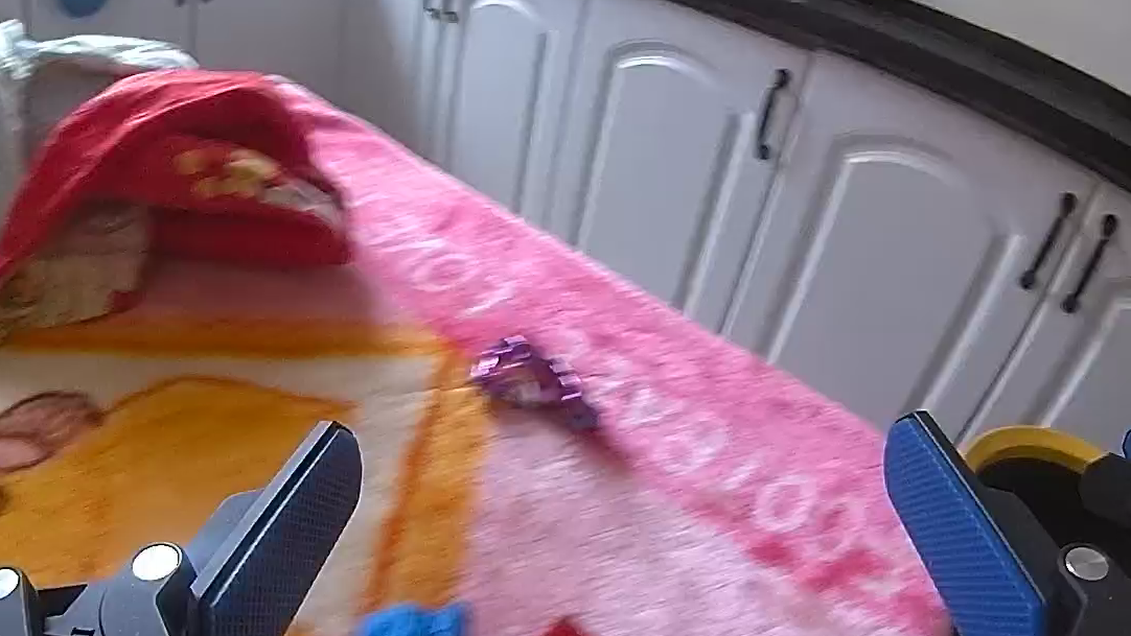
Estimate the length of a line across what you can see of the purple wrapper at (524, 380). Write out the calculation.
Physical span ≈ 7.4 cm
Edge pixels: (484, 353), (599, 430)
Span in pixels = √((599 − 484)² + (430 − 353)²) = 138 px
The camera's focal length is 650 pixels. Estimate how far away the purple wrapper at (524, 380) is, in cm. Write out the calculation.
Depth = focal length × physical span ÷ span in pixels = 650 × 7.4 ÷ 138 = 34.9 cm
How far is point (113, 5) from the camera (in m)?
1.01
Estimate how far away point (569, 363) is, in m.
0.37
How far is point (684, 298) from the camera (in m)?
1.04
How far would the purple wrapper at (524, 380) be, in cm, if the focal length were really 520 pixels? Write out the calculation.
Depth = focal length × physical span ÷ span in pixels = 520 × 7.4 ÷ 138 = 27.9 cm
